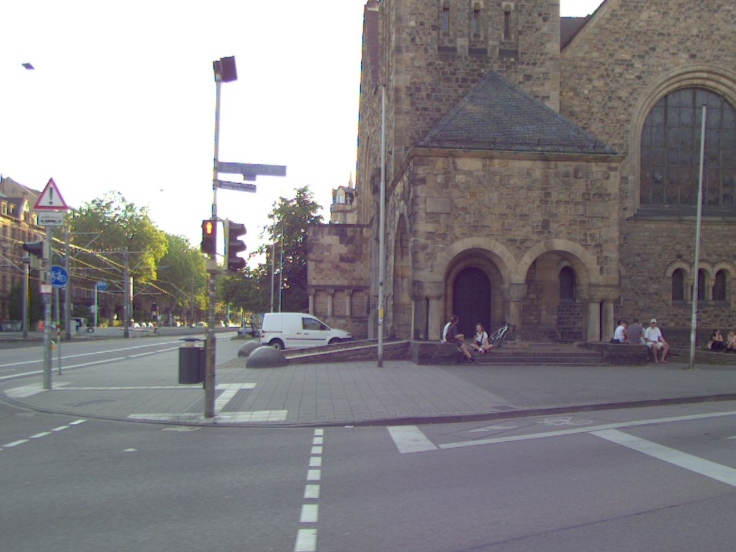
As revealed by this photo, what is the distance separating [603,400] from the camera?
11.8 meters

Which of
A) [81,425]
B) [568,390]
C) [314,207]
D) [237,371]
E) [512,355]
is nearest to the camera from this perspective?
[81,425]

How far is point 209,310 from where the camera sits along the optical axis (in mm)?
10626

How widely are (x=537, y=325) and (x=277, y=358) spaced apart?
12.3 m

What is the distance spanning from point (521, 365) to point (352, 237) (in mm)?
20261

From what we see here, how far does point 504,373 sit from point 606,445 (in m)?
7.71

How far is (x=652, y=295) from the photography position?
28827 mm

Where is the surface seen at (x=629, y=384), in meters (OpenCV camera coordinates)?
(5.75, 2.29, 13.70)

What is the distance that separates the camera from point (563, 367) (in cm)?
1701

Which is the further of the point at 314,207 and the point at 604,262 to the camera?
the point at 314,207

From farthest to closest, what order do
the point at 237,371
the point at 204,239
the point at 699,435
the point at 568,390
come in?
the point at 237,371
the point at 568,390
the point at 204,239
the point at 699,435

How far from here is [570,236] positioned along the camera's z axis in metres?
21.2

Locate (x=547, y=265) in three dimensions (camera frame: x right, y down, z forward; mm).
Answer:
(7575, -401, 26667)

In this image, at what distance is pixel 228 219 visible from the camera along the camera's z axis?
10570 millimetres

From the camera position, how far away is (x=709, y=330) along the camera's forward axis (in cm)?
2601

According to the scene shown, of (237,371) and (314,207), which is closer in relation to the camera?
(237,371)

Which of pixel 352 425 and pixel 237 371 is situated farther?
pixel 237 371

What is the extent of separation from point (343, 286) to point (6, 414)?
2670 centimetres

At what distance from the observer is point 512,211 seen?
2113 centimetres

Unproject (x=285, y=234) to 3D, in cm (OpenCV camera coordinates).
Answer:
(-646, -308, 4969)

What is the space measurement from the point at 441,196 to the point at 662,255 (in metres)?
13.9

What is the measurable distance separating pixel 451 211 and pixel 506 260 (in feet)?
7.99

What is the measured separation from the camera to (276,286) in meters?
49.1
